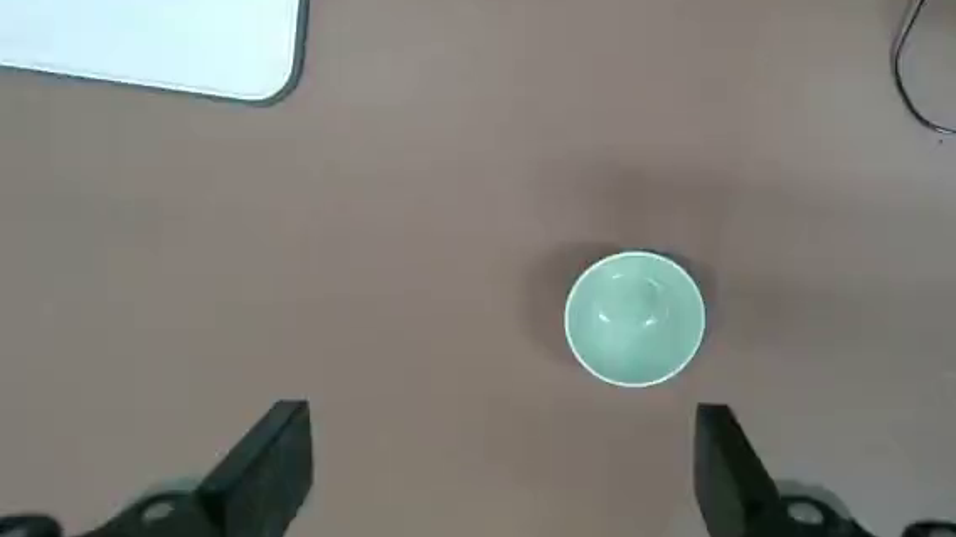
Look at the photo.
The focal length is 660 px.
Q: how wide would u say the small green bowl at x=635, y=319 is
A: 4.8 inches
